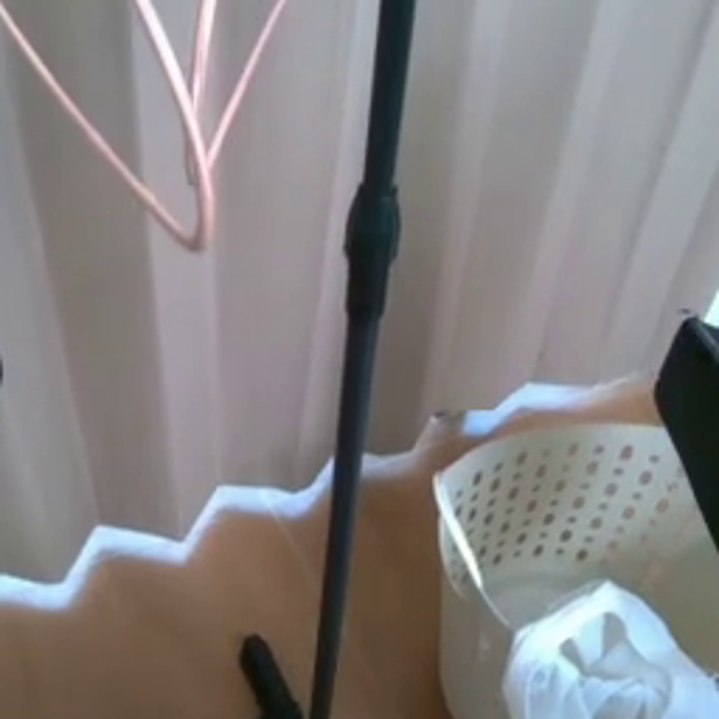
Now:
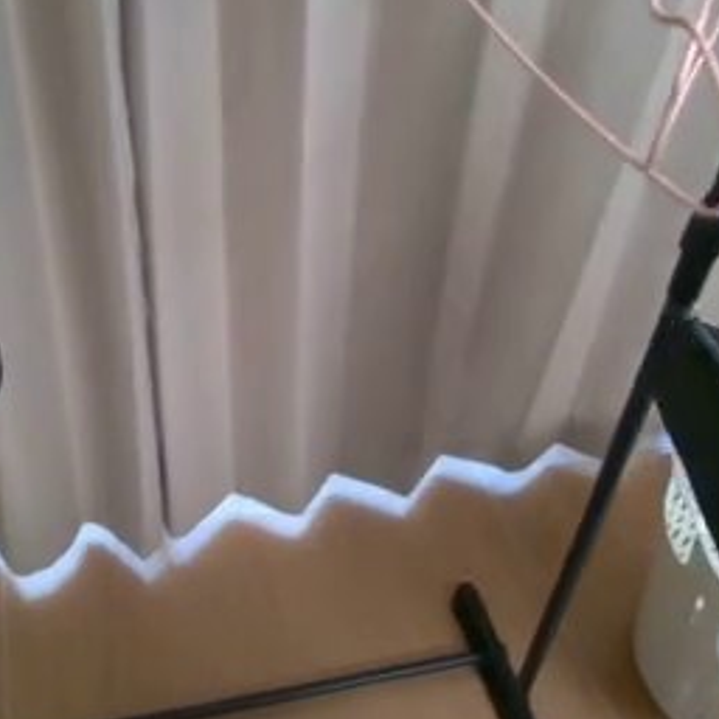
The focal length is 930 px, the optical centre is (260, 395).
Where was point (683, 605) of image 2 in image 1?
[470, 641]
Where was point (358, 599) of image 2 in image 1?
[134, 673]
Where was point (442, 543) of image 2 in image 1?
[227, 588]
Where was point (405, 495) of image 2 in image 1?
[182, 541]
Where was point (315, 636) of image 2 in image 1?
out of view
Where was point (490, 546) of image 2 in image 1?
[280, 584]
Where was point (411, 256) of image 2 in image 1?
[116, 281]
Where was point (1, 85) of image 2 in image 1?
out of view
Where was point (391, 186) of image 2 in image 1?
[70, 203]
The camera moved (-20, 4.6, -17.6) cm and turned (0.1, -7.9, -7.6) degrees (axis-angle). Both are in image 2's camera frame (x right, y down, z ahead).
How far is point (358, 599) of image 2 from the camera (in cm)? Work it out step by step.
In image 1: (134, 673)
Lens distortion: small
With the camera's turn undone = (134, 673) rotated by (-0.1, 7.9, 7.6) degrees = (227, 661)
Disparity in x = 227 − 358 = -131 px
Pixels from centre = 227 − 260 = -33 px
Depth = (focal length × move right − pixels from centre × move ahead) / disparity = (930 × (-20) − (-33) × (-17.6)) / (-131) = (-18600 − 580.8) / (-131) = -19180.8 / (-131) = 146.4 cm
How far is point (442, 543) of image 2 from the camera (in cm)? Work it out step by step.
In image 1: (227, 588)
Lens distortion: small
With the camera's turn undone = (227, 588) rotated by (-0.1, 7.9, 7.6) degrees = (330, 593)
Disparity in x = 330 − 442 = -112 px
Pixels from centre = 330 − 260 = 70 px
Depth = (focal length × move right − pixels from centre × move ahead) / disparity = (930 × (-20) − 70 × (-17.6)) / (-112) = (-18600 − (-1232)) / (-112) = -17368 / (-112) = 155.1 cm
